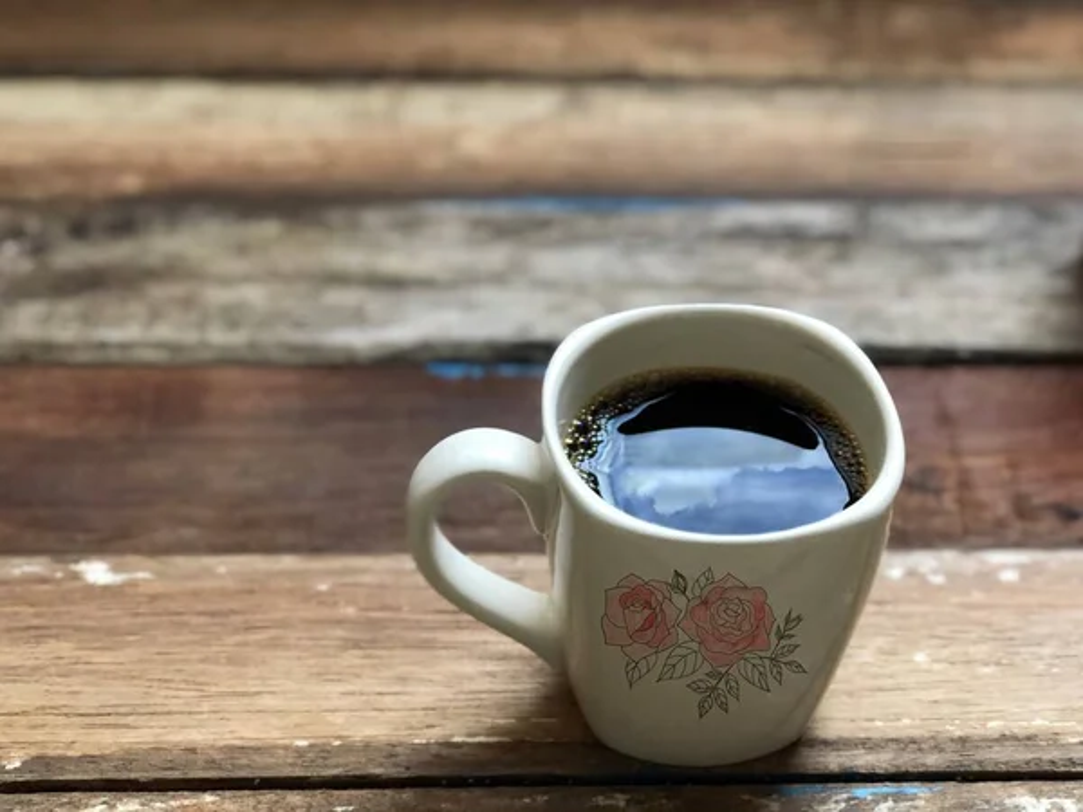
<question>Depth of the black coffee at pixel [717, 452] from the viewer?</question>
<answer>56.9 cm or so.</answer>
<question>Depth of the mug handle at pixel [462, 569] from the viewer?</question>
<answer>56.2 cm or so.</answer>
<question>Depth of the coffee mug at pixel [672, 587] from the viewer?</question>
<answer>51.7 cm or so.</answer>
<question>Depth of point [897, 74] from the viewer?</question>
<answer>81.7 cm or so.</answer>
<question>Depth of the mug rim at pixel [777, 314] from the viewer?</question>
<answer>56.9 cm or so.</answer>
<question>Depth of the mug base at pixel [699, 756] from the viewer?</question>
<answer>56.0 cm or so.</answer>
